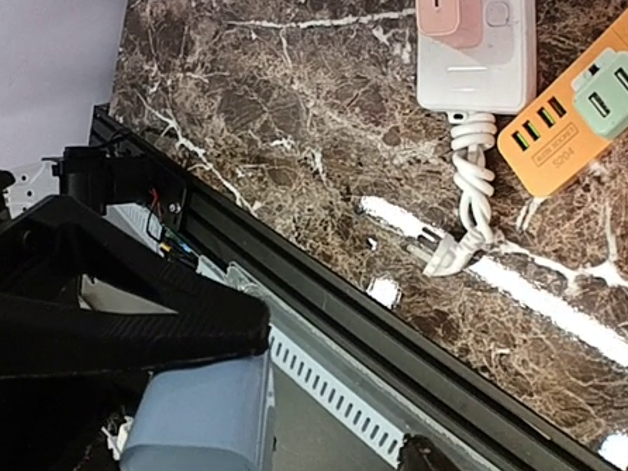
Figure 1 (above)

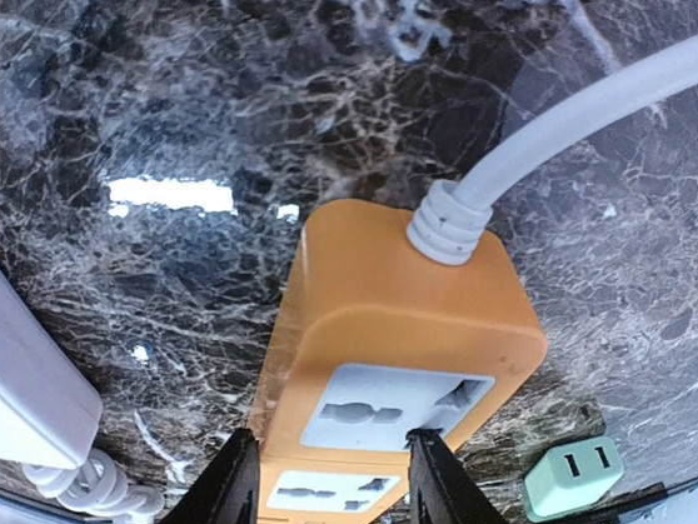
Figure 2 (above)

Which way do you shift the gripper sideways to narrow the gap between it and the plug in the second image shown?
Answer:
right
